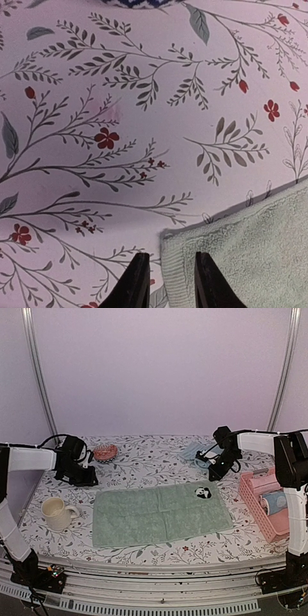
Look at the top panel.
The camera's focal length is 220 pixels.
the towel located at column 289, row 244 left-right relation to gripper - Right.
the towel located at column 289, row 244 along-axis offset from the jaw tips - 4.8 cm.
